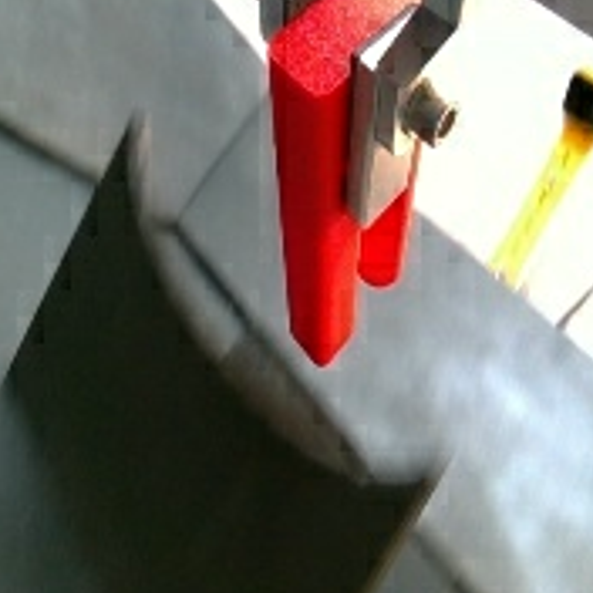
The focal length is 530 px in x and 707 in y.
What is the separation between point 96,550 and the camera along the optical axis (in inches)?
5.43

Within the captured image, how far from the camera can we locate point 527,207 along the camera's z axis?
509mm

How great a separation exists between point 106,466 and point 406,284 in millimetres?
328

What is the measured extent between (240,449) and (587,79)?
0.48 m

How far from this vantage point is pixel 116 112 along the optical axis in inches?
16.35

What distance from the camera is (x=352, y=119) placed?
121mm

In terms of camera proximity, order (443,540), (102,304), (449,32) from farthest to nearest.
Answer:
(443,540) → (102,304) → (449,32)

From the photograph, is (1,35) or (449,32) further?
(1,35)

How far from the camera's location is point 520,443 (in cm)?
35.3

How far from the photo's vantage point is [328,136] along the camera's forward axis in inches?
4.73

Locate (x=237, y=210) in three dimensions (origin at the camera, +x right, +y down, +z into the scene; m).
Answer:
(-0.053, -0.059, 0.479)

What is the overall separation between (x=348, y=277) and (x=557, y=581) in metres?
0.23

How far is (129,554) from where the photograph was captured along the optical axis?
132 millimetres

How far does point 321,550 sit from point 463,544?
0.771 feet

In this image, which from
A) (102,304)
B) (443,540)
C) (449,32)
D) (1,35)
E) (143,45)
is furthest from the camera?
(143,45)

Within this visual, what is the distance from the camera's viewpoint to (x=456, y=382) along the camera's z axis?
1.244ft

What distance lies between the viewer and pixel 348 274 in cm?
16.6

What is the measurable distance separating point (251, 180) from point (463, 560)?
0.31 meters

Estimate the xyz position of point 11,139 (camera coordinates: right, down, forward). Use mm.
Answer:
(-188, -78, 346)

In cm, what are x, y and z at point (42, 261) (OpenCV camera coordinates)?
(-12.0, -1.3, 25.0)

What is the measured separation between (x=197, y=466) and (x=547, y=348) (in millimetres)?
350

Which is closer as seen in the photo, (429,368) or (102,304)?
(102,304)

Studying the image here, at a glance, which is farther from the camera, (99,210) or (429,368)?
(429,368)
